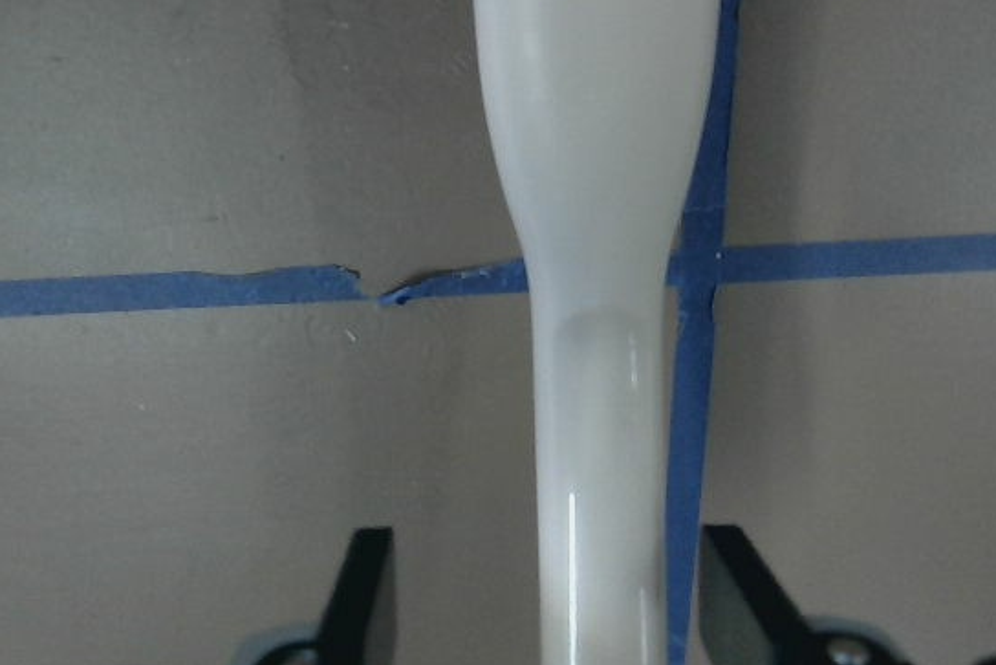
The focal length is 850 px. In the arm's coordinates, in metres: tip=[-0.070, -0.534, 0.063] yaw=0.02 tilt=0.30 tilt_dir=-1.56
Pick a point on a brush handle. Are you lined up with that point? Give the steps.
Brush handle: at (599, 189)
Going straight down, the gripper lands at: (547, 576)
Error right in the picture ≈ 0.007 m
Error up in the picture ≈ 0.074 m
Picture right, in the arm's axes = (cos(yaw), sin(yaw)) = (cos(0.02), sin(0.02)) = (1.000, 0.020)
Picture up, in the arm's axes = (-sin(yaw), cos(yaw)) = (-0.020, 1.000)
Move = error right * picture right + error up * picture up = 0.007 * (1.000, 0.020) + 0.074 * (-0.020, 1.000) = (0.006, 0.074) m
New position = tip + move = (-0.070, -0.534) + (0.006, 0.074) = (-0.064, -0.460) m
Distance to move = sqrt(0.006^2 + 0.074^2) = 0.074 m
Lined up (within 0.02 m)? 0.074 >= 0.02, so no
